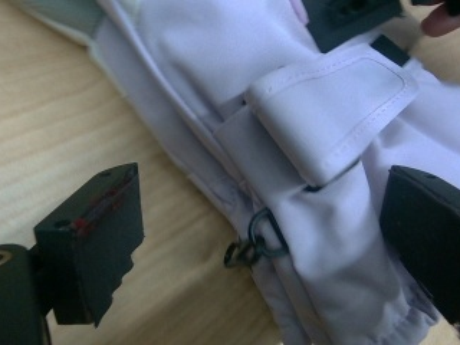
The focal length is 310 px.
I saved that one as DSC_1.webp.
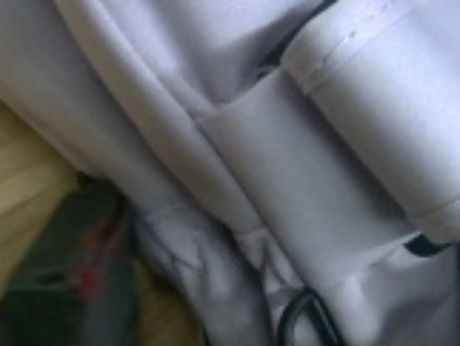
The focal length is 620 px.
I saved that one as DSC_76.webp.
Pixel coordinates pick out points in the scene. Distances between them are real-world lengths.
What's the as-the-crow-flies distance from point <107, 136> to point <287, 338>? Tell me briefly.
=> About 3.7 centimetres apart.
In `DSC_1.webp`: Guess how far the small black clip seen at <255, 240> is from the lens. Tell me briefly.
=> Roughly 8.8 centimetres.
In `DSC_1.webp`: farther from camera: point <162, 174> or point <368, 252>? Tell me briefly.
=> Point <162, 174>, I'd say.
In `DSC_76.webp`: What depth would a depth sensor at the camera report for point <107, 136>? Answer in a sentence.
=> It's roughly 8.8 centimetres from the lens.
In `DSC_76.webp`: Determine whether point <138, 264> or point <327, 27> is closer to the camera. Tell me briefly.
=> Going with point <327, 27>.
